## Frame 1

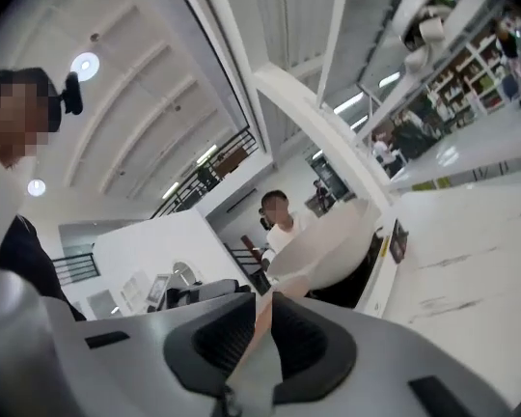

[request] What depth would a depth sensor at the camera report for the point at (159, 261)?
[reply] Around 2.33 metres
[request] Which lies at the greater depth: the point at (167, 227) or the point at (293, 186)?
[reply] The point at (293, 186)
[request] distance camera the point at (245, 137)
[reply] Around 3.88 metres
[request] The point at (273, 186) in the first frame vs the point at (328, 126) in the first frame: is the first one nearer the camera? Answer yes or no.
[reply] No
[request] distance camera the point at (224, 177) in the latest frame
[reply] Around 4.02 metres
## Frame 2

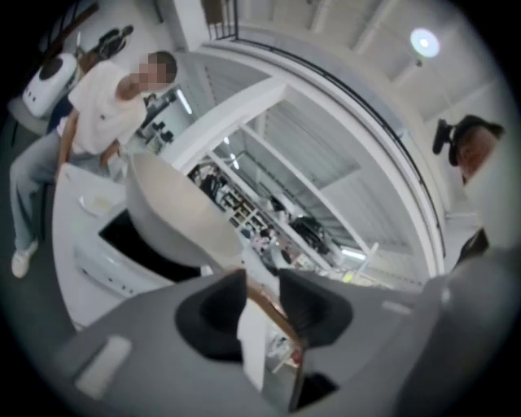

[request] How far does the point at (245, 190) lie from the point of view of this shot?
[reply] Around 0.99 metres
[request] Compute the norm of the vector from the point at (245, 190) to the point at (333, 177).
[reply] Around 1.90 metres
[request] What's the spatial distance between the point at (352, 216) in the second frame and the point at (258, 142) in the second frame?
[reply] Around 2.70 metres
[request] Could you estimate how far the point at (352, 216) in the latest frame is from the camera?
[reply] Around 2.47 metres
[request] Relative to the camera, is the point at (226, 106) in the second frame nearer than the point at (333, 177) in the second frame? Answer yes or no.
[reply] Yes
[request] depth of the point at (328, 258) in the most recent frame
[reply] Around 1.00 metres
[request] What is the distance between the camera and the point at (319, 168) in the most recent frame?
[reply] Around 2.22 metres
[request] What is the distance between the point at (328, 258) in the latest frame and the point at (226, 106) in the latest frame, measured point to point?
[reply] Around 1.73 metres
